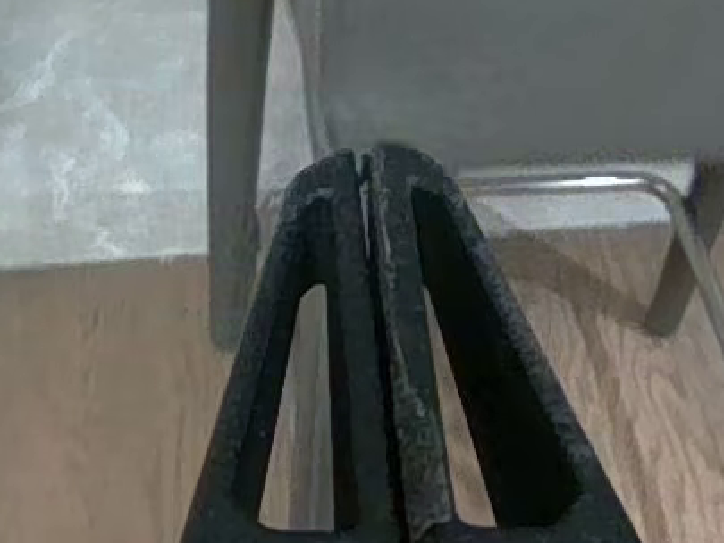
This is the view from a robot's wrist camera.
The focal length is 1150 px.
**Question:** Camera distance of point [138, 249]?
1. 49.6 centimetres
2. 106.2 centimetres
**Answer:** 2.

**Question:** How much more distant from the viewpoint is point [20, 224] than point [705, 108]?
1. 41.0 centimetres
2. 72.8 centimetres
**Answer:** 2.

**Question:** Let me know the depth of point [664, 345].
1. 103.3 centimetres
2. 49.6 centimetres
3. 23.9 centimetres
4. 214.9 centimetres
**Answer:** 1.

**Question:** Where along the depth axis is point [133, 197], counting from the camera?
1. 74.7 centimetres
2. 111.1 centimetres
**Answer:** 2.

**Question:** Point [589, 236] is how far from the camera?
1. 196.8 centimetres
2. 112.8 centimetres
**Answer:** 2.

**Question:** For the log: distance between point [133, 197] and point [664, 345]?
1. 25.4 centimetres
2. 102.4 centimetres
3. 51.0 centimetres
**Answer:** 3.

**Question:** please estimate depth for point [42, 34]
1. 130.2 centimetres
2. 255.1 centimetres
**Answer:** 1.

